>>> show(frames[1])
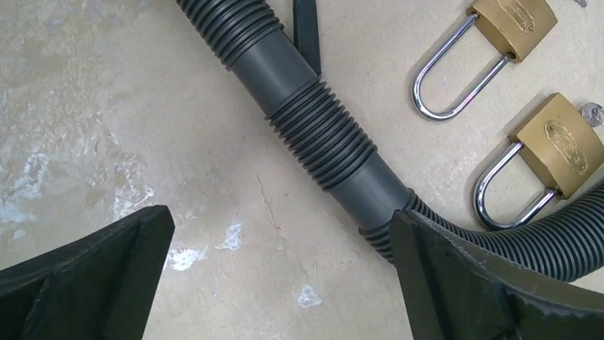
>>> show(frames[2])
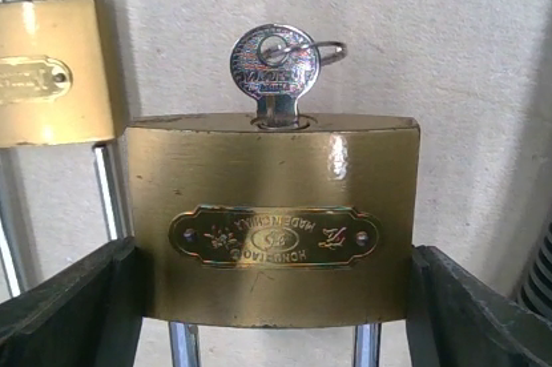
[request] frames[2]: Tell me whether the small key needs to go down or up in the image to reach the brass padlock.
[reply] Down.
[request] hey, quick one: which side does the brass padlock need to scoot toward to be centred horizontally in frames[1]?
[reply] Left.
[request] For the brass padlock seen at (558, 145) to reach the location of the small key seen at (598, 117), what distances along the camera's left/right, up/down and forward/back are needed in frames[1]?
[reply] 49 millimetres right; 23 millimetres up; 24 millimetres forward.
